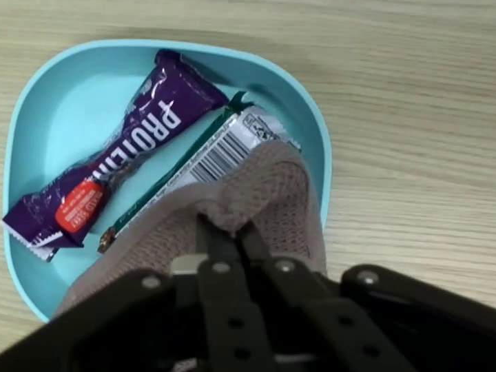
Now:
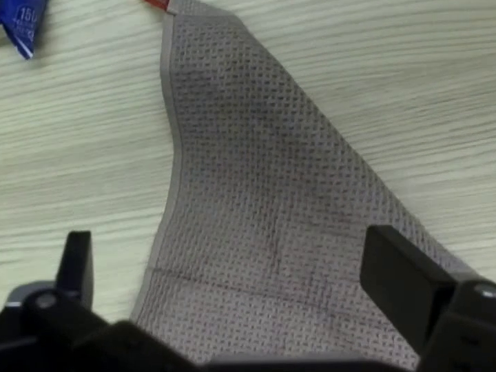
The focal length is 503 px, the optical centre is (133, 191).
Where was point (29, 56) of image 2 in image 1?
out of view
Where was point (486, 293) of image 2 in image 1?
on the gripper
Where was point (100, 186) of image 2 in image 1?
out of view
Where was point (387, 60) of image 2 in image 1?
out of view
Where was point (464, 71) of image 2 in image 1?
out of view
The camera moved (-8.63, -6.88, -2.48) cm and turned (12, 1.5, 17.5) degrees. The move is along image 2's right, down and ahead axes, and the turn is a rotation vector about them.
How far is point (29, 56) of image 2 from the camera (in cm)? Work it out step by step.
Match in image 1: out of view, so can't triangulate
Depth: about 34.1 cm
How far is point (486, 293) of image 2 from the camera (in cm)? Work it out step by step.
Match in image 1: it moves with the camera, so can't triangulate
Depth: about 11.1 cm
